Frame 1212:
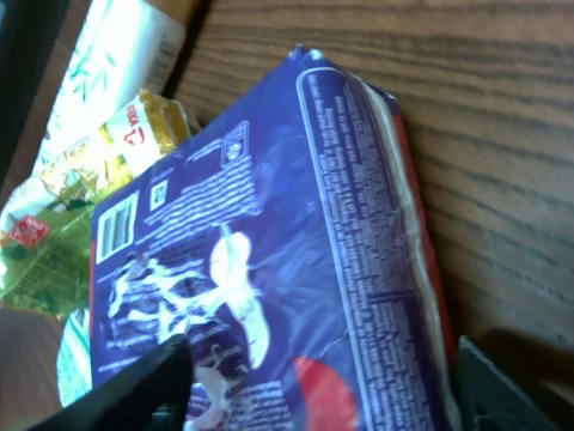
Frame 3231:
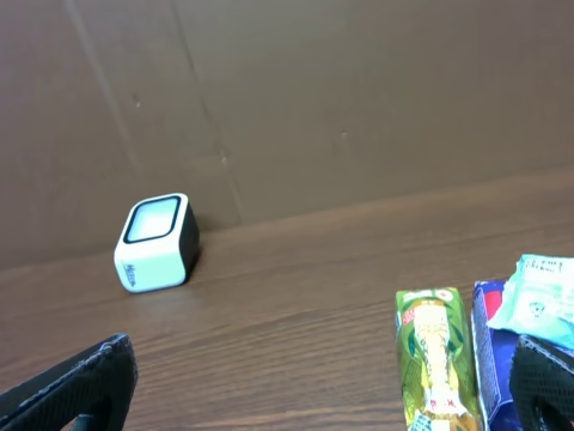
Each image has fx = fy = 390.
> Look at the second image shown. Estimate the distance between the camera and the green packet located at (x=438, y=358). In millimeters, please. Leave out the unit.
264
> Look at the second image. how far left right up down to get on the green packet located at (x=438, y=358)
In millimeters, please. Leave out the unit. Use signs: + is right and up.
[80, -128]
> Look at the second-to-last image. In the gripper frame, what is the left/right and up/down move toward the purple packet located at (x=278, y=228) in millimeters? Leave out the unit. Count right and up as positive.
[-9, 33]
